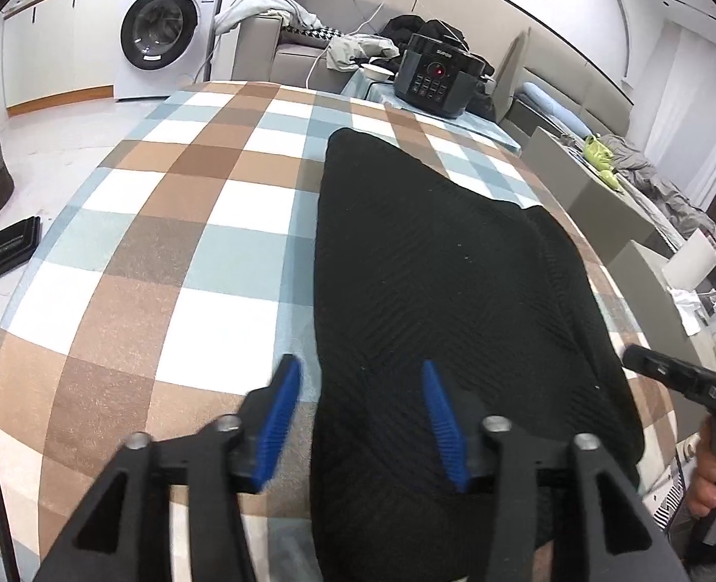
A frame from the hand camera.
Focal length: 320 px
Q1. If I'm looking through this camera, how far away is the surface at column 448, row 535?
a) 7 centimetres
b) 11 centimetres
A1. b

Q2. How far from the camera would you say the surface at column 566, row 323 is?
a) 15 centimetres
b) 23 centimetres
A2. b

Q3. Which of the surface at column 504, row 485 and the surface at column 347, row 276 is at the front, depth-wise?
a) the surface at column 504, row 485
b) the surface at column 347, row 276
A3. a

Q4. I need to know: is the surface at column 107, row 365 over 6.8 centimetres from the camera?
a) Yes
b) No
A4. a

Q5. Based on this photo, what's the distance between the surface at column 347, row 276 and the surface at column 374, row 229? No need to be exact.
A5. 5 centimetres

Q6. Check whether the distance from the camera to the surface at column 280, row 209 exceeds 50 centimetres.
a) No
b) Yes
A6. a

